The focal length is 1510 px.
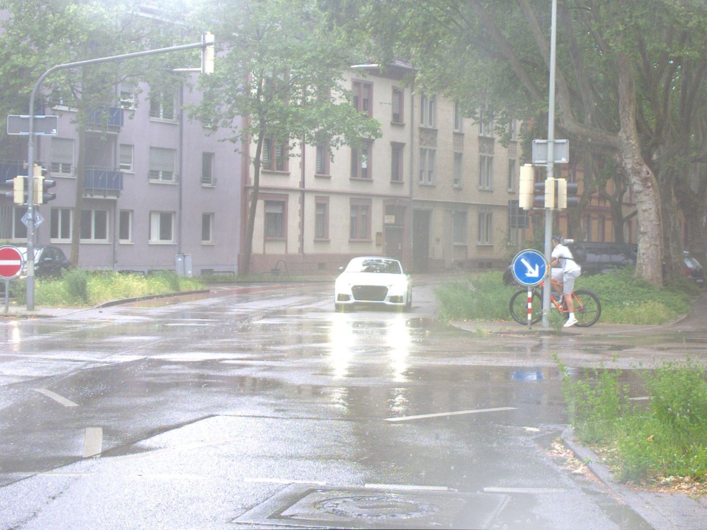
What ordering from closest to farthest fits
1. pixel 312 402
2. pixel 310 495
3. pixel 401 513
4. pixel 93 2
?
pixel 401 513, pixel 310 495, pixel 312 402, pixel 93 2

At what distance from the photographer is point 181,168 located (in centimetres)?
6845

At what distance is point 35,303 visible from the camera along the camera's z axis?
34825 millimetres

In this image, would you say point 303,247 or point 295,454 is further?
point 303,247

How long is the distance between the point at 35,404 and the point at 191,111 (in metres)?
40.1

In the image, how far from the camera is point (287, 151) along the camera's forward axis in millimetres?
74982

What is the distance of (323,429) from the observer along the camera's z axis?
11758 millimetres

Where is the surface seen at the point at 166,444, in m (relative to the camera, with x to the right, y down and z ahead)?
(-1.34, 1.28, 10.86)

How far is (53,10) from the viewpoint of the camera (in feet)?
174

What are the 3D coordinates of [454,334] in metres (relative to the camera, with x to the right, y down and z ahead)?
(1.85, 1.26, 27.65)

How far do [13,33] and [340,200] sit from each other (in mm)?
24620

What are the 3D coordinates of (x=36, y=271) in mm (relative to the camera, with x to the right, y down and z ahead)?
(-6249, 138, 29855)

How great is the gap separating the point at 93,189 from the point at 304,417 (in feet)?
149

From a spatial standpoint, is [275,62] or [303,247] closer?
[275,62]

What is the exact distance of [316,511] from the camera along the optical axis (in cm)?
838

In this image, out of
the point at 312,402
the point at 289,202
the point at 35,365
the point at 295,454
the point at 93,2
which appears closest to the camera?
the point at 295,454

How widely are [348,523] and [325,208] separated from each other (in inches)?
2774

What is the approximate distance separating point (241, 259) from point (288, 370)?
55.5 meters

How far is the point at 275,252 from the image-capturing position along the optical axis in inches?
2920

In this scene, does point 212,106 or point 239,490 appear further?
point 212,106

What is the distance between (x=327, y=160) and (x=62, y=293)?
1708 inches

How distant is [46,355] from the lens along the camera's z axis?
2998cm

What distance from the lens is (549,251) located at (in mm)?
27659
